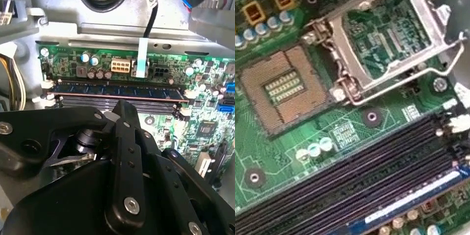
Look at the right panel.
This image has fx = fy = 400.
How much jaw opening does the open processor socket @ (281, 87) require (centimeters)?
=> 4 cm
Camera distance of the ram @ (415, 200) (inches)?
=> 8 in
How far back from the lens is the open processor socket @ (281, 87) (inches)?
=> 9 in
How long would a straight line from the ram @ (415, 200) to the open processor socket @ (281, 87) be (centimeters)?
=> 10 cm
